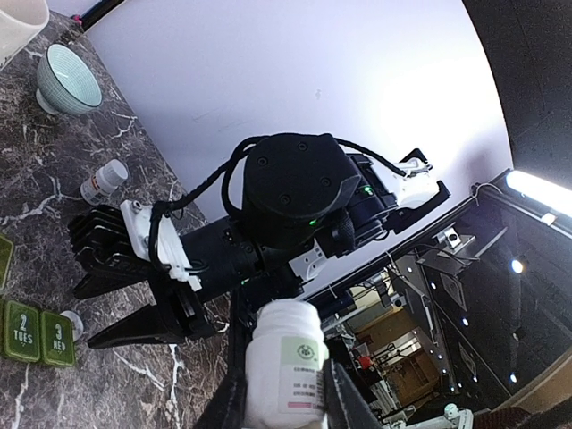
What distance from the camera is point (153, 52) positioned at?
0.63m

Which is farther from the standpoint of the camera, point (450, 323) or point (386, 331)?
point (450, 323)

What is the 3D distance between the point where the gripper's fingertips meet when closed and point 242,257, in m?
0.14

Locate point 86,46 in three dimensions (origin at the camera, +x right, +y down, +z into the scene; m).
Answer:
(-0.418, -0.370, 0.506)

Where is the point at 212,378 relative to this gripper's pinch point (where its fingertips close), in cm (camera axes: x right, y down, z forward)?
(-9.1, 16.4, 27.4)

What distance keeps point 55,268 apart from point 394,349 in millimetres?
4989

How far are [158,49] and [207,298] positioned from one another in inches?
26.07

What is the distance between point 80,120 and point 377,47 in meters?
0.68

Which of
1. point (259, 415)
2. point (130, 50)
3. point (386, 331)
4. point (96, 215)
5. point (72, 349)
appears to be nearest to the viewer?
point (259, 415)

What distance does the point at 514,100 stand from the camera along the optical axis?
220.6 centimetres

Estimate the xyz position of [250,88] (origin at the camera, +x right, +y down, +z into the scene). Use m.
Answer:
(-0.066, -0.307, 0.692)

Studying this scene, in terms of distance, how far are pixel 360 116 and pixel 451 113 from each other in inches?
11.29

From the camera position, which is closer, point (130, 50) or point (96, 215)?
point (96, 215)

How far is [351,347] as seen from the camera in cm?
357.3

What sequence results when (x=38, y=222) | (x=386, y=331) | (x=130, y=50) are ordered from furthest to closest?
(x=386, y=331)
(x=130, y=50)
(x=38, y=222)

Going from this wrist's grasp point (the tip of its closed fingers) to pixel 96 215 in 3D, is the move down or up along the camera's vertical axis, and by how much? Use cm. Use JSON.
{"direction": "up", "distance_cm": 5.4}

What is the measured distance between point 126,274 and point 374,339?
494.4cm

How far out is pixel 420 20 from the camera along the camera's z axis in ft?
2.12

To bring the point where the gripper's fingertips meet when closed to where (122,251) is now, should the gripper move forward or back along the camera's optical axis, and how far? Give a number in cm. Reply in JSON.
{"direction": "forward", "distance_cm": 4.9}

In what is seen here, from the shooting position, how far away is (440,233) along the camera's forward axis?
0.88m

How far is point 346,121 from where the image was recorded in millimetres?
742

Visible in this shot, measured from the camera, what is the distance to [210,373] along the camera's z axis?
0.37 metres

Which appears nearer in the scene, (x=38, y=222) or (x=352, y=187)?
(x=352, y=187)

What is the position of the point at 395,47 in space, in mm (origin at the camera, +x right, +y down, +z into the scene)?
(303, -435, 674)

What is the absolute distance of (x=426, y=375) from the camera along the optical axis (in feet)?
13.64

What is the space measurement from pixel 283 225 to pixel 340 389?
0.359 feet

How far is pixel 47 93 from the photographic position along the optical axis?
0.27 metres
